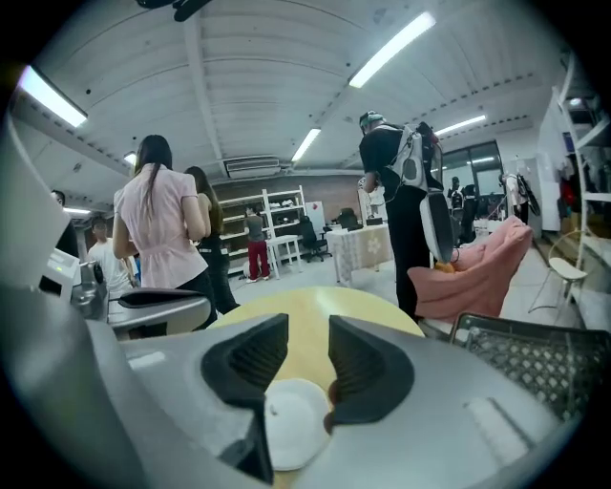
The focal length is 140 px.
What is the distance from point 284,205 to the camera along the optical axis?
11.878 feet

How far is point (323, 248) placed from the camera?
403.6 centimetres

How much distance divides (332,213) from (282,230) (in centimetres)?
183.1

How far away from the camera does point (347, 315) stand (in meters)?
0.374

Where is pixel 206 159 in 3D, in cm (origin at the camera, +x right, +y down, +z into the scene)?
(-219.0, -177.7, 243.2)

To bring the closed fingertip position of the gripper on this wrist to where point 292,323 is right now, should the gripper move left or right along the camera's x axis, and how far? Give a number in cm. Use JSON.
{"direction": "left", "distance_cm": 3.9}

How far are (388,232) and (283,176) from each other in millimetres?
3373

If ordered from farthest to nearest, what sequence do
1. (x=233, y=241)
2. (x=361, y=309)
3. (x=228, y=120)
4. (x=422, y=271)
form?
(x=233, y=241)
(x=228, y=120)
(x=422, y=271)
(x=361, y=309)

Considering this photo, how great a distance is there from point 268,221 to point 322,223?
1.476 metres

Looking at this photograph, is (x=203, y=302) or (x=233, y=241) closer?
(x=203, y=302)

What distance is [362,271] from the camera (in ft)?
7.496

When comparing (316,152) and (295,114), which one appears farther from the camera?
(316,152)

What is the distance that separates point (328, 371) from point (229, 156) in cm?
374.1

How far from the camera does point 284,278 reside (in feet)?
8.762

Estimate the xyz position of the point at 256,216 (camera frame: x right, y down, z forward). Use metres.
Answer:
(-0.975, -0.490, 2.549)

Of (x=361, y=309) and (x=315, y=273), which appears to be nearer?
(x=361, y=309)

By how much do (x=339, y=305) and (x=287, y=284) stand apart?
2.083 metres

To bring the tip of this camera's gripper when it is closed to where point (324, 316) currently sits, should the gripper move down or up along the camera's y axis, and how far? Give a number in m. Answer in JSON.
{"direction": "down", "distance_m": 0.164}

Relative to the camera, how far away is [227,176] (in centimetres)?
327.4

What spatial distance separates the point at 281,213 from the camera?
12.465ft

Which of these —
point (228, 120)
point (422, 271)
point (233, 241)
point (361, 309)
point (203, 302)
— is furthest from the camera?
point (233, 241)

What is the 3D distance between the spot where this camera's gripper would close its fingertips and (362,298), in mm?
402

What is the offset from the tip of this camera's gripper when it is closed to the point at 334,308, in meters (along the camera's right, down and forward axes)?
(0.088, 0.152, 0.314)

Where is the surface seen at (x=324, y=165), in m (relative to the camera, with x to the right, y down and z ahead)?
(0.504, -2.505, 4.307)

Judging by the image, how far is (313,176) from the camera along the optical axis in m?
4.294

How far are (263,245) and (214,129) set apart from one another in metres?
2.145

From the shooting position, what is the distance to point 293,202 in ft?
12.571
